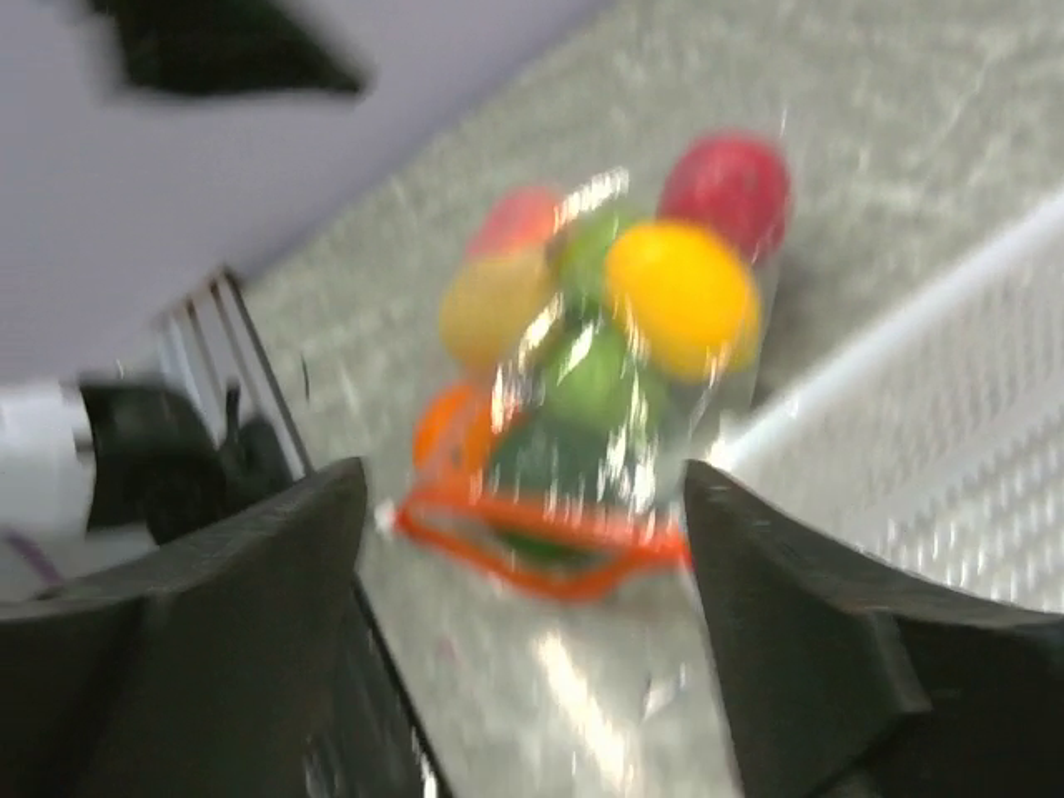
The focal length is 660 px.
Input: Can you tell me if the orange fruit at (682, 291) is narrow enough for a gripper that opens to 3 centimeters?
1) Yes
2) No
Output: 2) No
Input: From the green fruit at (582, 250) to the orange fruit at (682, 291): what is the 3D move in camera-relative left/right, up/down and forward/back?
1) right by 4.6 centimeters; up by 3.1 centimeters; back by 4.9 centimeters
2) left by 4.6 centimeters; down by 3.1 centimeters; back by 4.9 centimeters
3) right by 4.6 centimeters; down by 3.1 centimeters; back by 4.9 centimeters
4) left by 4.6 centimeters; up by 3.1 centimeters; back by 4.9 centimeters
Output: 3) right by 4.6 centimeters; down by 3.1 centimeters; back by 4.9 centimeters
